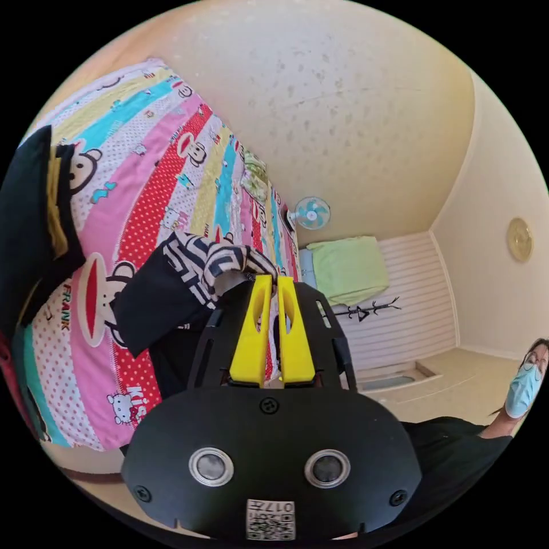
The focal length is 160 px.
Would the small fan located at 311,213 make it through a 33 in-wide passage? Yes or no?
yes
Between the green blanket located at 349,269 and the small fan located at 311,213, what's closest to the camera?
the small fan
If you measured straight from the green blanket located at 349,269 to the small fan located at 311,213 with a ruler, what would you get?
approximately 114.6 cm
